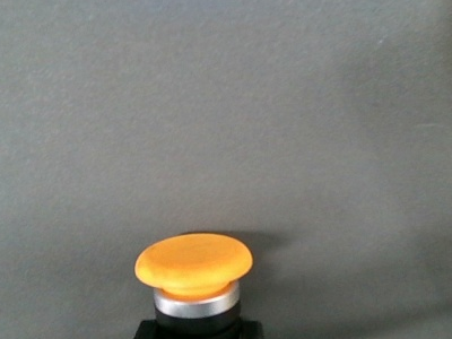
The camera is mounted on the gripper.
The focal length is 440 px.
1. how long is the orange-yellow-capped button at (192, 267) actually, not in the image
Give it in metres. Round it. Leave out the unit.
0.04
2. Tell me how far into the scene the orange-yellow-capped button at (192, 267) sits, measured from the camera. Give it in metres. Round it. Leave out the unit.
0.14
